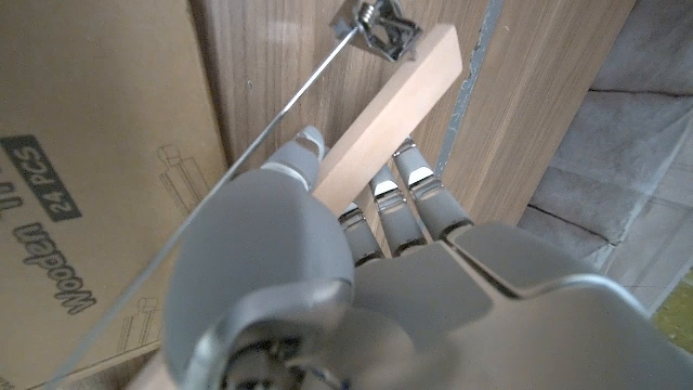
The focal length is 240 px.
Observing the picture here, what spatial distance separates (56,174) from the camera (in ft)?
0.298

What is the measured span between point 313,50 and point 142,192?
13.4 centimetres

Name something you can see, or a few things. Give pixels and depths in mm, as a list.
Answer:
- cardboard box [88, 163]: 94 mm

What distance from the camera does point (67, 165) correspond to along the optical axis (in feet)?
0.299

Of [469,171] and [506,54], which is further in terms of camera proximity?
[469,171]

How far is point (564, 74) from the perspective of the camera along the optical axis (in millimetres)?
322

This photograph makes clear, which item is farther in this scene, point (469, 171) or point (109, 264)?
point (469, 171)

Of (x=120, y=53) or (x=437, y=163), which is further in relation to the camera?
(x=437, y=163)

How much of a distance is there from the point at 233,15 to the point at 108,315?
0.535 feet

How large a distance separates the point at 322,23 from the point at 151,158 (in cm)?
13.5

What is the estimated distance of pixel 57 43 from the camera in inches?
3.12

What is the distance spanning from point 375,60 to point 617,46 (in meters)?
0.400

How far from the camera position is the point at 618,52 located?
33.8 cm

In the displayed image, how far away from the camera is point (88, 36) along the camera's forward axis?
0.267ft

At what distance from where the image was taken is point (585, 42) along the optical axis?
0.312 metres

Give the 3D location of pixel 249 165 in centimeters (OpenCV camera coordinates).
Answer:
(-7.0, -2.5, 18.5)

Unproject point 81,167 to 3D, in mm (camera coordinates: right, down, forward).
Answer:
(-100, -12, 93)

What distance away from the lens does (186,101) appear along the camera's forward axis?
100 mm
